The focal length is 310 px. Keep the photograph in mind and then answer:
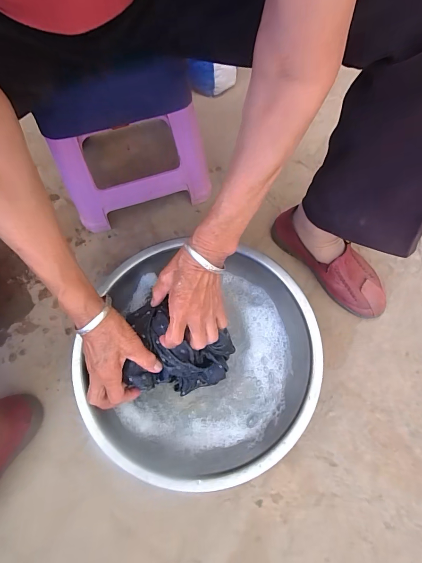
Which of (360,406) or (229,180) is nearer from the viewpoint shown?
(229,180)

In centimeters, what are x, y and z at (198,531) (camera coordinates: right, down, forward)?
(-1.8, 36.3, 45.6)

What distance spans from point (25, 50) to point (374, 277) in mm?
595

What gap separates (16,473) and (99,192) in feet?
1.542

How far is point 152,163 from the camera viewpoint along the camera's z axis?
2.432ft

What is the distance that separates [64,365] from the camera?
1.811 feet

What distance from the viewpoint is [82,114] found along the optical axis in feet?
1.420

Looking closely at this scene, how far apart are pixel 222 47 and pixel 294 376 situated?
445 mm

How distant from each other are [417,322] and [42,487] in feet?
2.221

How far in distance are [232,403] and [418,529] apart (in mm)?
313

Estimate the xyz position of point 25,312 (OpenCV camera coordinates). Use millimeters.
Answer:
(-347, 59, 584)

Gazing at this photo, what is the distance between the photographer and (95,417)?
0.421 metres

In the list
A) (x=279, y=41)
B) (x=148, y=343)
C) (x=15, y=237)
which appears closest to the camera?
(x=279, y=41)

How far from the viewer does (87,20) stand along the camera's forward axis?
1.031 feet

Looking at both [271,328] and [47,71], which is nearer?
[47,71]

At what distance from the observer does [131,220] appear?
0.652 m

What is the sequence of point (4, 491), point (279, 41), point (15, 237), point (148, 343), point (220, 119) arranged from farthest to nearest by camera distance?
1. point (220, 119)
2. point (4, 491)
3. point (148, 343)
4. point (15, 237)
5. point (279, 41)

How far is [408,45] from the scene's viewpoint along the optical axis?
0.256 metres

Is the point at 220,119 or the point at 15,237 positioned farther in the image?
the point at 220,119

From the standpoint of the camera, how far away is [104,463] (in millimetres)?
489

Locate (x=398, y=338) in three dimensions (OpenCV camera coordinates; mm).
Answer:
(329, 101, 548)

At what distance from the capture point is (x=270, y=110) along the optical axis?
28.9 centimetres

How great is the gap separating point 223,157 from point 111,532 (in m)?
0.784
